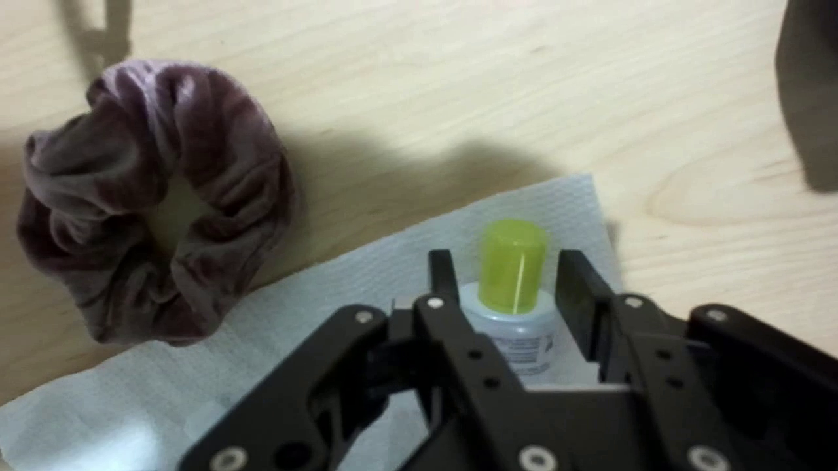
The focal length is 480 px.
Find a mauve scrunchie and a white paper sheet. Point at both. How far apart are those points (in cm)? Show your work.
Mauve scrunchie: at (131, 176), depth: about 14.2 cm
White paper sheet: at (275, 337), depth: about 19.9 cm
Gap in the image plane: about 6.4 cm
Depth gap = 19.9 - 14.2 = 5.7 cm
Total distance = sqrt(gap in the image plane^2 + depth gap^2) = sqrt(6.4^2 + 5.7^2) = 8.6 cm
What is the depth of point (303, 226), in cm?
18.4
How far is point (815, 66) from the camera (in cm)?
16.4
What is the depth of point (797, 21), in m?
0.159
